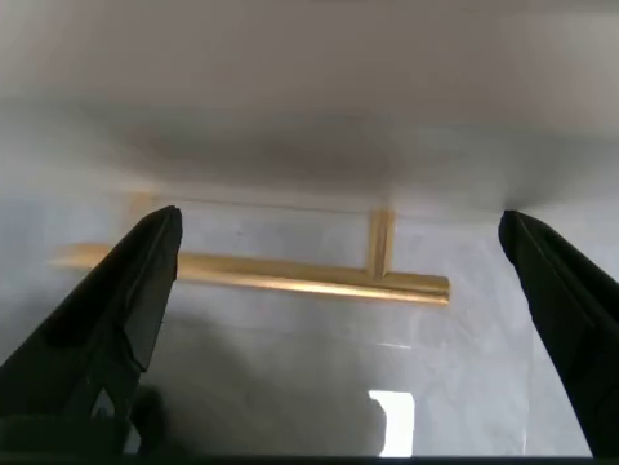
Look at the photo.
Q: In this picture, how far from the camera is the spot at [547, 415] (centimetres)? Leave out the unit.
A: 52.0
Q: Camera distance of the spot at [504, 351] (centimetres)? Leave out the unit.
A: 52.2
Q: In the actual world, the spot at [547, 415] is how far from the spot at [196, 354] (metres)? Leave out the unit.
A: 0.455
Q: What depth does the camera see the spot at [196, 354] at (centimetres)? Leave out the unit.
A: 56.6
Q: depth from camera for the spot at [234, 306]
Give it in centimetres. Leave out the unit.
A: 55.3
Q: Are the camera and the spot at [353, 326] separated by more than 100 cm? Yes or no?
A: No
